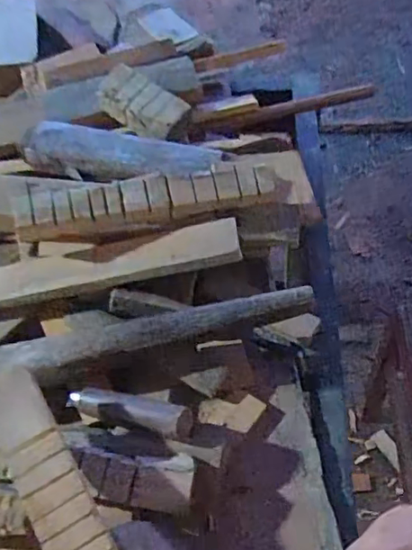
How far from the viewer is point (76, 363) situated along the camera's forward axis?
23.16 inches

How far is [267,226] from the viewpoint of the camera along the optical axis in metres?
0.674

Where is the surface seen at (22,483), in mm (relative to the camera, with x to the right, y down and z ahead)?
(-155, 178, 458)

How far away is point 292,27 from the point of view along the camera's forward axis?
7.717 ft

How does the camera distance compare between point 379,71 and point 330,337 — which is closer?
point 330,337

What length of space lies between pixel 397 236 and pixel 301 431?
45.43 inches

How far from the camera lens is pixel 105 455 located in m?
0.522

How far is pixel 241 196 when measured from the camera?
65.7cm

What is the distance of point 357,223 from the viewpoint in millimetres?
1630

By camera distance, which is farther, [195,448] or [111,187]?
[111,187]

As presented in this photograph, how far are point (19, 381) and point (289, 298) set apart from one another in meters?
0.281

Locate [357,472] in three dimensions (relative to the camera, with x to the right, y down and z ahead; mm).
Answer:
(338, 441, 1168)

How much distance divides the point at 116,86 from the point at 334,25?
1857 millimetres

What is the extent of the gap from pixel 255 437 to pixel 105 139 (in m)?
0.405

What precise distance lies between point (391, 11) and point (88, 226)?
7.362ft

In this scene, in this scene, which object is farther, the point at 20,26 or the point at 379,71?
the point at 379,71

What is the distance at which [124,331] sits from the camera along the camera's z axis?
58.4 cm

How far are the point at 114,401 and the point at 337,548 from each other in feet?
0.866

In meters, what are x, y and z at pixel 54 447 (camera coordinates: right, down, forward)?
(-0.131, 0.152, 0.474)

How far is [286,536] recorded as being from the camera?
1.661 feet

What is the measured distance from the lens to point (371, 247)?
1.574m

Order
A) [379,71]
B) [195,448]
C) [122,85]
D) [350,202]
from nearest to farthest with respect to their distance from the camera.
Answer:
[195,448]
[122,85]
[350,202]
[379,71]

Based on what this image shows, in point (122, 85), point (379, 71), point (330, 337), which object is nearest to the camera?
point (122, 85)
